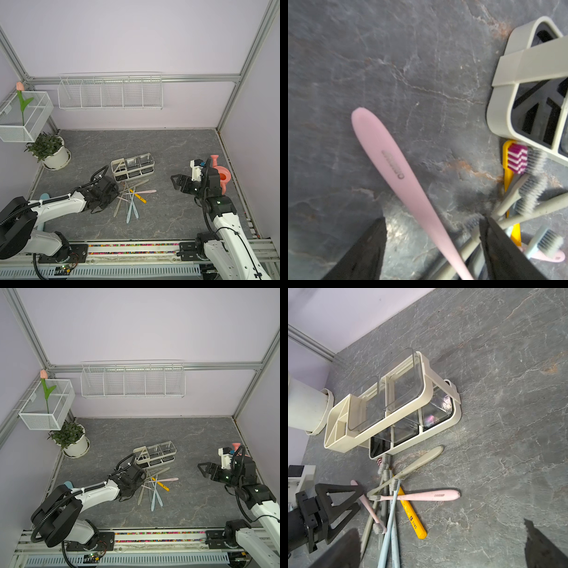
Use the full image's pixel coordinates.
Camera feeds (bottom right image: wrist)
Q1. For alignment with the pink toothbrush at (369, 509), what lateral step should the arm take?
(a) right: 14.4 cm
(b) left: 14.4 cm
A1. b

